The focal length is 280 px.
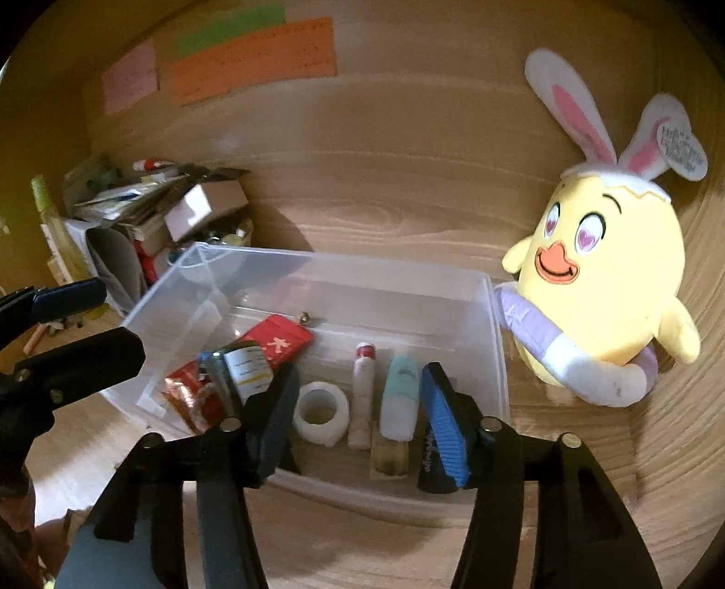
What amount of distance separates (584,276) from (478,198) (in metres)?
0.143

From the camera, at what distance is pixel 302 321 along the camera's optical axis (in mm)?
255

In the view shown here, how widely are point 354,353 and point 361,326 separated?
2.8 cm

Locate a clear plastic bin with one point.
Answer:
[497,344]

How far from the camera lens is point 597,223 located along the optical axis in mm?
131

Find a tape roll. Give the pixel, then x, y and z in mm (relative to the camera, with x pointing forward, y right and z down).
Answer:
(322,411), at (182, -27, 80)

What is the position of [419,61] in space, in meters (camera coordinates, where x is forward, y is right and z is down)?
(0.181, 0.050, -0.201)

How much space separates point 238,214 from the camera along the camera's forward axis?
0.306 meters

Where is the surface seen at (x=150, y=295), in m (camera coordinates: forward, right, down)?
(0.183, -0.170, -0.001)

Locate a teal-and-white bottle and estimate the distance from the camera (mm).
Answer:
(400,395), 183 mm

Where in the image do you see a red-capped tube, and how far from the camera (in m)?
(363, 390), 0.192 m

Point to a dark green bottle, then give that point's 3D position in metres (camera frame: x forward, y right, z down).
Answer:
(239,372), at (0.153, -0.072, 0.045)

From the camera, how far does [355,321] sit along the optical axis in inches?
9.99

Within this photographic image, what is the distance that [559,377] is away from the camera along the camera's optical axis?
0.138 meters

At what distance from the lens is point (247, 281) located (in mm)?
250

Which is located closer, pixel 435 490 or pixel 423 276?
pixel 435 490

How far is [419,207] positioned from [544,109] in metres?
0.164

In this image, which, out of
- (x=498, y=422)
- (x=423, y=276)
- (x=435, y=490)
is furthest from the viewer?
(x=423, y=276)

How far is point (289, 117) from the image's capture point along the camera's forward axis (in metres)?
0.240

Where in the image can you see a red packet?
(280, 339)

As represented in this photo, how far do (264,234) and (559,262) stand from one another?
316 millimetres

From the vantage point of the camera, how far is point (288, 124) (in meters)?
0.245

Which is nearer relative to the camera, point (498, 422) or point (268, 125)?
point (498, 422)
